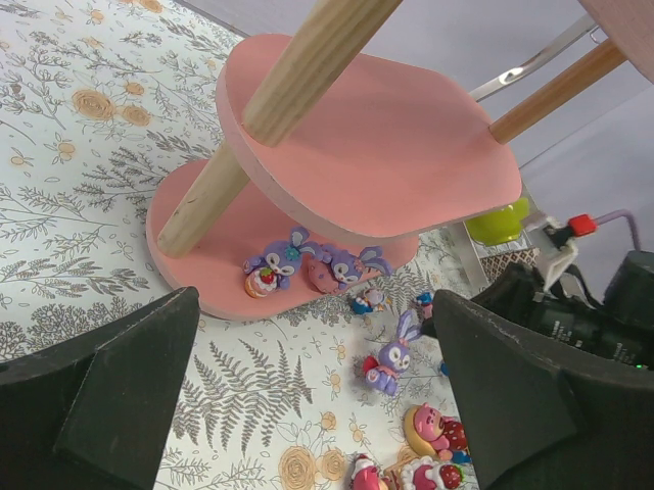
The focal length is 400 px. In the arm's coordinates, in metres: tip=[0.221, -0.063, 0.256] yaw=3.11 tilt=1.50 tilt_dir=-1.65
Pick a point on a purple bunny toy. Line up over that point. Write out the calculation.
Purple bunny toy: at (382, 373)
Spot straight below the gripper: (136, 413)
Error right in the picture ≈ 0.232 m
Error up in the picture ≈ 0.067 m
Picture right, in the arm's axes = (cos(yaw), sin(yaw)) = (cos(3.11), sin(3.11)) = (-1.000, 0.032)
Picture up, in the arm's axes = (-sin(yaw), cos(yaw)) = (-0.032, -1.000)
Move = error right × picture right + error up × picture up = 0.232 × (-1.000, 0.032) + 0.067 × (-0.032, -1.000) = (-0.234, -0.060) m
New position = tip + move = (0.221, -0.063) + (-0.234, -0.060) = (-0.013, -0.123) m
Length of the move = √((-0.234)² + (-0.060)²) = 0.242 m
Lined up before moving (within 0.02 m)? 0.242 ≥ 0.02, so no
